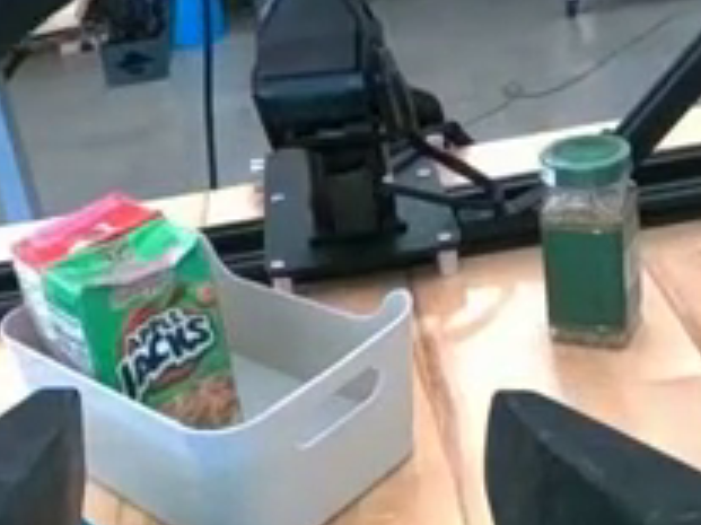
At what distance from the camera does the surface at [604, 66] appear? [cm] 348.7 cm
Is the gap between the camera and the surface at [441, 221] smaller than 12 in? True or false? False
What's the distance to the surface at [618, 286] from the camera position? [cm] 59.6 cm
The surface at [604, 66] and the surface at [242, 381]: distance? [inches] 120.2 in
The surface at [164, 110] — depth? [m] 3.723 m
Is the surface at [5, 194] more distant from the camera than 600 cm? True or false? False
